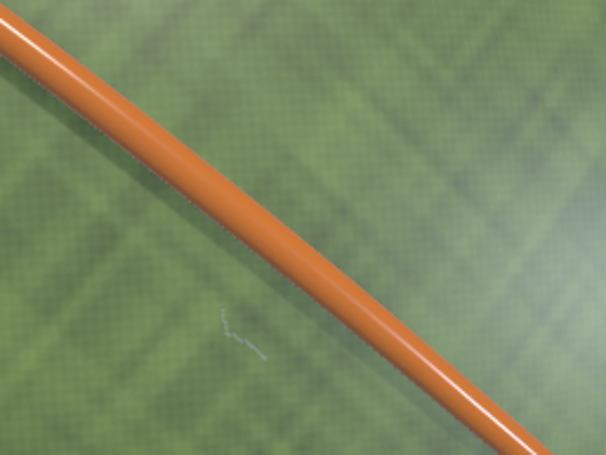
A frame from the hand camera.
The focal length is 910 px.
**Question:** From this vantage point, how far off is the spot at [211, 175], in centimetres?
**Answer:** approximately 10.7cm

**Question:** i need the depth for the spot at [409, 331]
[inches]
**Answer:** approximately 4.6in

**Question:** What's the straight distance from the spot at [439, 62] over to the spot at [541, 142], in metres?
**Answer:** approximately 0.019m

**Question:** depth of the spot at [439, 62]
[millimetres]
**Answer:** approximately 123mm

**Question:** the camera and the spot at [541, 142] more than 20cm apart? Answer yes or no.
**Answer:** no

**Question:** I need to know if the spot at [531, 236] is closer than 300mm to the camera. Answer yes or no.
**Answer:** yes

